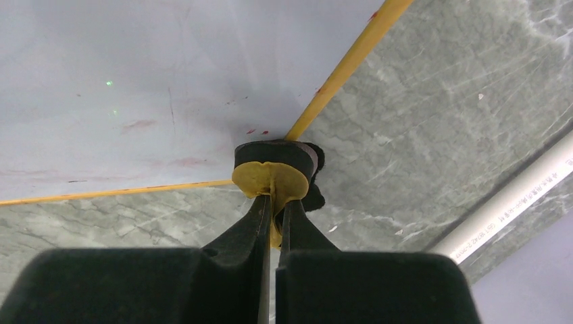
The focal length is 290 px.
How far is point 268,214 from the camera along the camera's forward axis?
108 millimetres

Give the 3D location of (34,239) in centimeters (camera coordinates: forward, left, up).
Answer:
(16.8, 14.9, -4.6)

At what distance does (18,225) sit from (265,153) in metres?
0.15

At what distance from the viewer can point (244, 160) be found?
0.13 meters

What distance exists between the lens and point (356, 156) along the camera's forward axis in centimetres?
21.2

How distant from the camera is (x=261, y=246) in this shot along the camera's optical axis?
80 mm

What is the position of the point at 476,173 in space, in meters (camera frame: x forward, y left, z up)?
(0.266, -0.169, -0.012)

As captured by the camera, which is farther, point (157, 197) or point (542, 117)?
point (542, 117)

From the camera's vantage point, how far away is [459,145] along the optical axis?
24.0cm

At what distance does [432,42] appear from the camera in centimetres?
18.5

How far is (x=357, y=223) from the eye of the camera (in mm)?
249

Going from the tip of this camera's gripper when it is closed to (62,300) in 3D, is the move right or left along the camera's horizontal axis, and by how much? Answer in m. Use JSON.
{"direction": "left", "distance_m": 0.018}

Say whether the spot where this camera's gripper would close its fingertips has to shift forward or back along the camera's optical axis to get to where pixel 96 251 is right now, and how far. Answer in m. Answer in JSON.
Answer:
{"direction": "back", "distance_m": 0.116}

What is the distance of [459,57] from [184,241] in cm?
22.7

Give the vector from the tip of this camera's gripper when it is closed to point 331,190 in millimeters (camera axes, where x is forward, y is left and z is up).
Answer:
(71, -35, -3)

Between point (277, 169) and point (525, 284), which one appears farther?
point (525, 284)

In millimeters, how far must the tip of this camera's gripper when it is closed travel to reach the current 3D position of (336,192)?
84

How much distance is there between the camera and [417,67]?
0.627ft

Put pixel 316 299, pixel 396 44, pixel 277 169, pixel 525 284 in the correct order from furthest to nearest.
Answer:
pixel 525 284
pixel 396 44
pixel 277 169
pixel 316 299

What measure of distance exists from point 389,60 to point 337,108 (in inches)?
1.71

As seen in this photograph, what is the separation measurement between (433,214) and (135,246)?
9.90 inches

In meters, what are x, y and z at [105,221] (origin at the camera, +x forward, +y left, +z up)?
(0.176, 0.113, -0.037)

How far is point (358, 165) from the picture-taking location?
21.7cm

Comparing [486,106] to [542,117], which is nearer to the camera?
[486,106]

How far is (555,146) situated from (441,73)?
0.16 m

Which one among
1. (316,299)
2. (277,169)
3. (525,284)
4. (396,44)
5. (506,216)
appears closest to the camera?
(316,299)

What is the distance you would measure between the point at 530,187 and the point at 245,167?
272 mm
